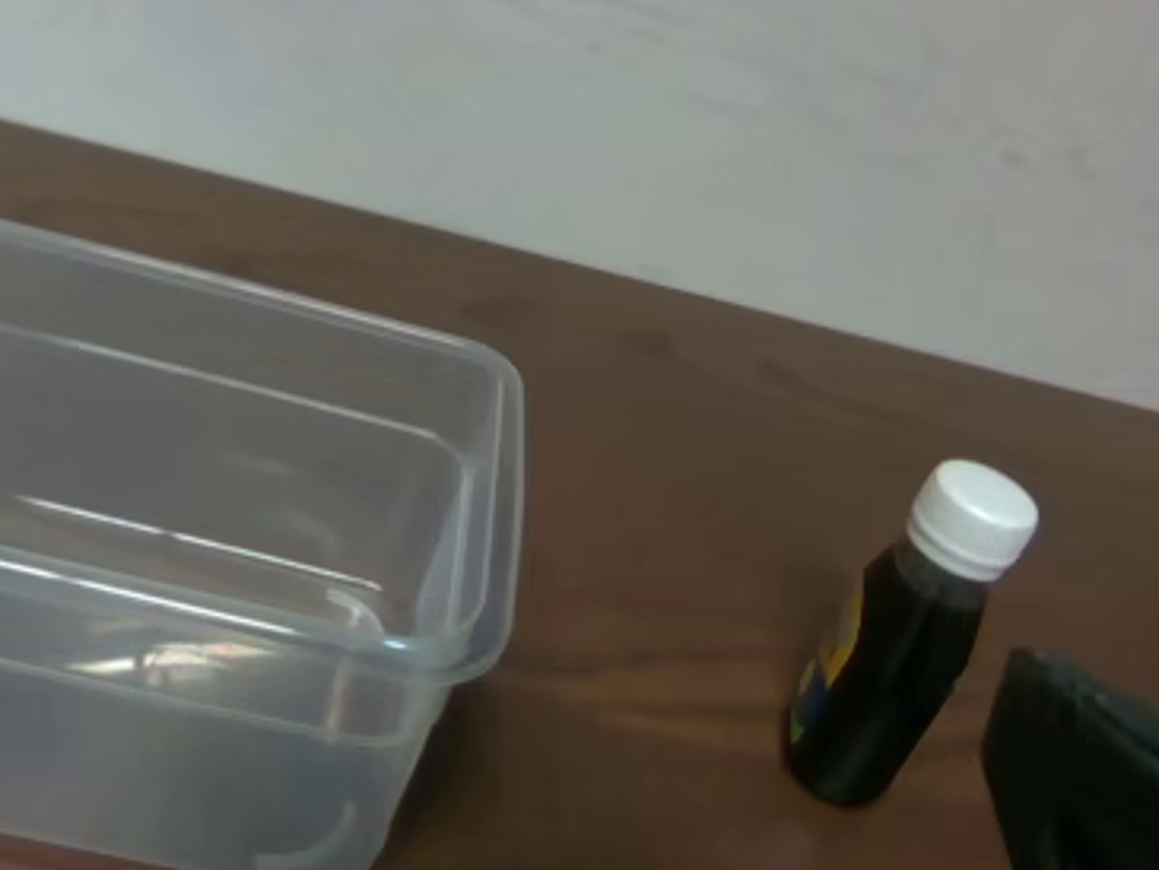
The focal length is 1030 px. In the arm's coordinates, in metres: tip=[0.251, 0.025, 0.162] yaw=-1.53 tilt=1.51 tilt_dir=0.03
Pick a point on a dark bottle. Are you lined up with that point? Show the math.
Dark bottle: pixel (884, 668)
Spot straight below the gripper: below the picture
Error right in the picture ≈ 0.143 m
Error up in the picture ≈ 0.151 m
Picture right, in the arm's axes = (cos(yaw), sin(yaw)) = (cos(-1.53), sin(-1.53)) = (0.041, -0.999)
Picture up, in the arm's axes = (-sin(yaw), cos(yaw)) = (0.999, 0.041)
Move = error right × picture right + error up × picture up = 0.143 × (0.041, -0.999) + 0.151 × (0.999, 0.041) = (0.157, -0.137) m
New position = tip + move = (0.251, 0.025) + (0.157, -0.137) = (0.408, -0.112) m
Distance to move = √(0.157² + (-0.137)²) = 0.208 m
Lined up (within 0.02 m)? 0.208 ≥ 0.02, so no
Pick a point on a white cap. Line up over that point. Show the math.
White cap: pixel (976, 509)
Spot straight below the gripper: below the picture
Error right in the picture ≈ 0.151 m
Error up in the picture ≈ 0.158 m
Picture right, in the arm's axes = (cos(yaw), sin(yaw)) = (cos(-1.53), sin(-1.53)) = (0.041, -0.999)
Picture up, in the arm's axes = (-sin(yaw), cos(yaw)) = (0.999, 0.041)
Move = error right × picture right + error up × picture up = 0.151 × (0.041, -0.999) + 0.158 × (0.999, 0.041) = (0.164, -0.144) m
New position = tip + move = (0.251, 0.025) + (0.164, -0.144) = (0.415, -0.119) m
Distance to move = √(0.164² + (-0.144)²) = 0.218 m
Lined up before moving (within 0.02 m)? 0.218 ≥ 0.02, so no
